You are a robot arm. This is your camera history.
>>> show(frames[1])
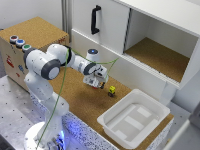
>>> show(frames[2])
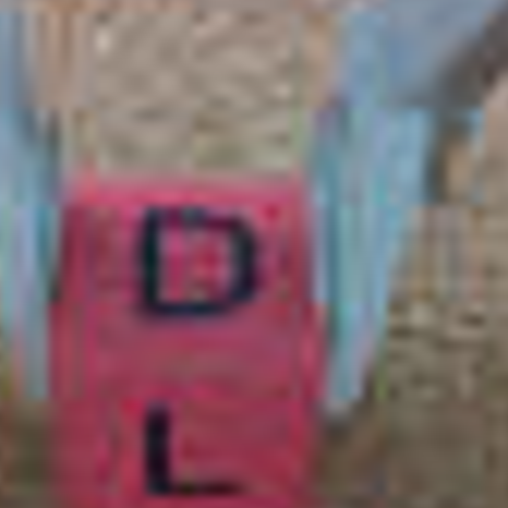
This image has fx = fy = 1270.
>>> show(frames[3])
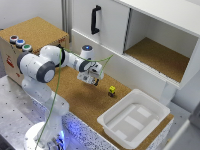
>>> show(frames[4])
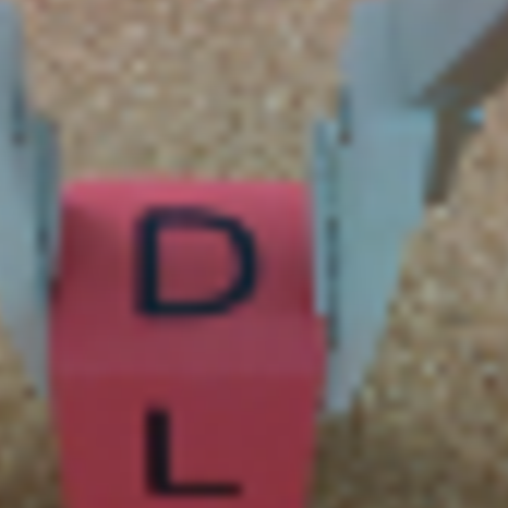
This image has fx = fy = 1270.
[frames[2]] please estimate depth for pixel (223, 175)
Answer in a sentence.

I'd estimate 22.7 cm.

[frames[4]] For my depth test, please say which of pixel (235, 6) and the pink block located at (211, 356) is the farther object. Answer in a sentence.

My answer is pixel (235, 6).

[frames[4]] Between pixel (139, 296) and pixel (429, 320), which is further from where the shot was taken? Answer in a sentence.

Pixel (429, 320) is deeper.

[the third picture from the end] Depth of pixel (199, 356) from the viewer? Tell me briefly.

15.9 cm, roughly.

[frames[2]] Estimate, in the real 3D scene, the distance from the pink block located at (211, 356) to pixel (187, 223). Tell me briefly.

Just about 2.1 cm.

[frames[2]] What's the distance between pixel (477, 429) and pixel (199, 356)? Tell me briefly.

About 5.4 cm.

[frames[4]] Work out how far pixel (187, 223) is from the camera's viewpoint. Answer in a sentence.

It's 16.9 cm away.

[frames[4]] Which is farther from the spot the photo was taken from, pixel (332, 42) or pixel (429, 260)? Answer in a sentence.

That's pixel (332, 42).

